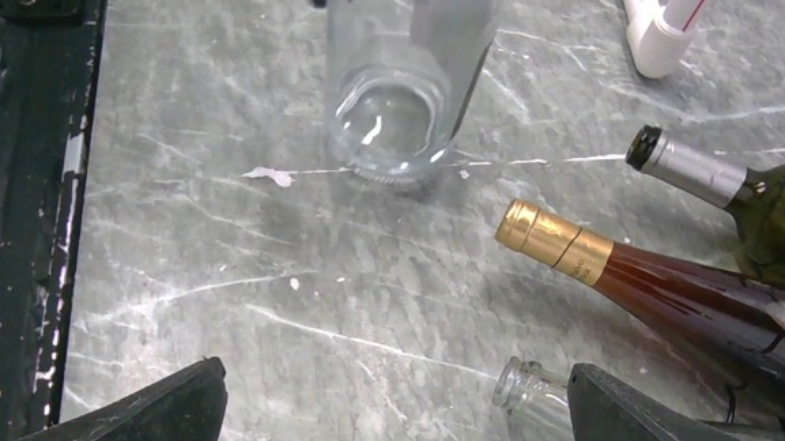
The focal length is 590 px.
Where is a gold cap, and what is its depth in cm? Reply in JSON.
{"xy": [543, 236], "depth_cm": 33.2}
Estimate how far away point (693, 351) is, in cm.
33.4
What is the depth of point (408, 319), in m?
0.371
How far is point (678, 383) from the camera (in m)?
0.370
